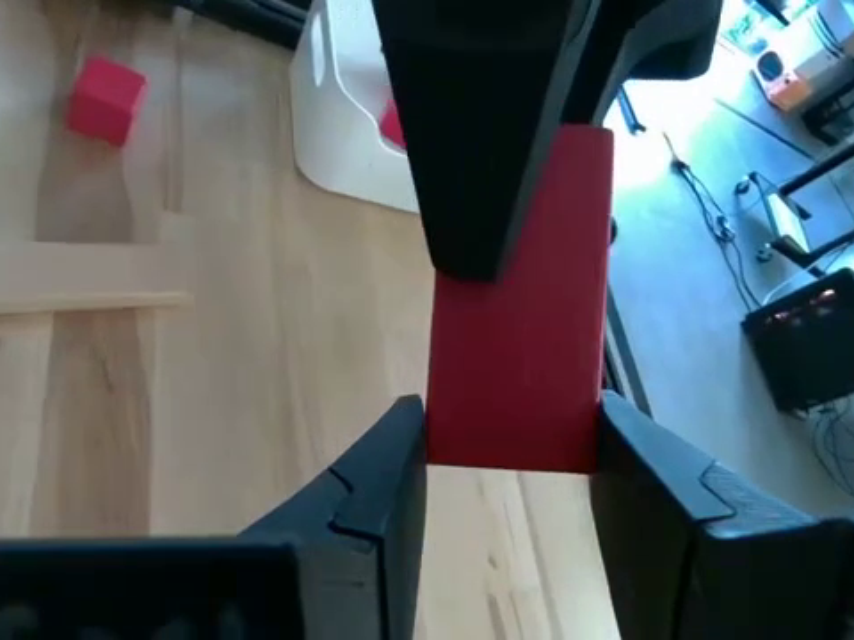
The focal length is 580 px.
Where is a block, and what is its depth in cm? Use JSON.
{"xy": [516, 326], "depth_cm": 10.2}
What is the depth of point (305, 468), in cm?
30.9
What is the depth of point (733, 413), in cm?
239.8
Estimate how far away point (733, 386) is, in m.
2.50
